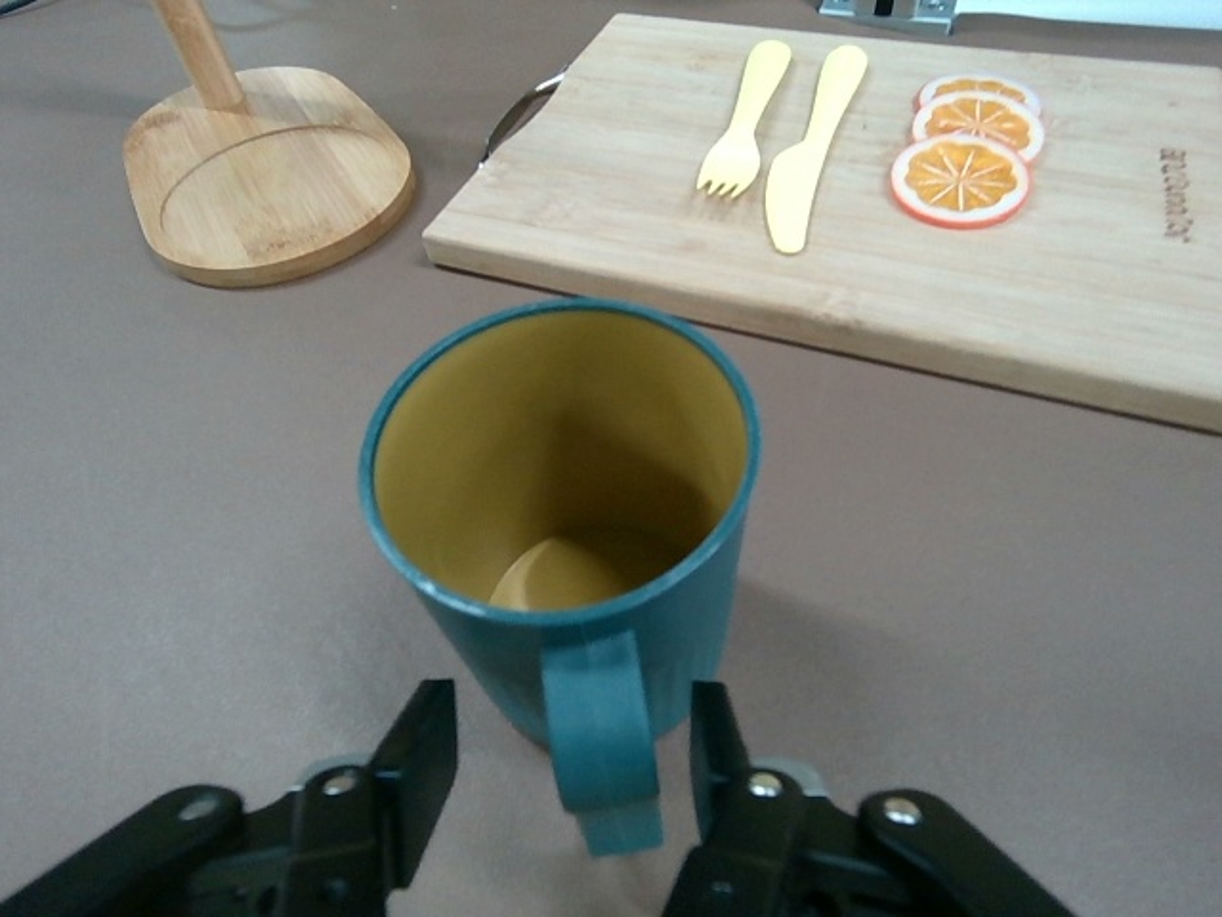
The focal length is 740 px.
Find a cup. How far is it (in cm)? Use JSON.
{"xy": [562, 459], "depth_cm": 21.9}
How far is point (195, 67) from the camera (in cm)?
41.7
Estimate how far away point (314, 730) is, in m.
0.215
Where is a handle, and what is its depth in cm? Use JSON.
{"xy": [600, 734], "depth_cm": 12.7}
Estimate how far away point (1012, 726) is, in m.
0.201
